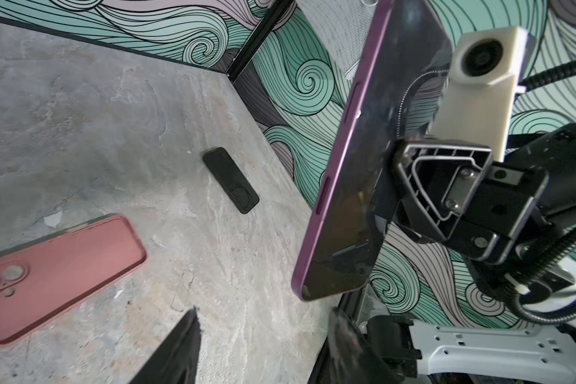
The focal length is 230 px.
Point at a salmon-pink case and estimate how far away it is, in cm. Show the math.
Location: (24, 288)
Edge pixels: (39, 242), (71, 307)
Span in pixels = √((71 - 39)² + (307 - 242)²) = 72 px
Physical span ≈ 7.5 cm
Depth = focal length × physical span / span in pixels = 230 × 7.5 / 72 = 24.0 cm
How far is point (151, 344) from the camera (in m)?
0.277
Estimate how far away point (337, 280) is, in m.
0.133
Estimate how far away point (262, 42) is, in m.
0.750
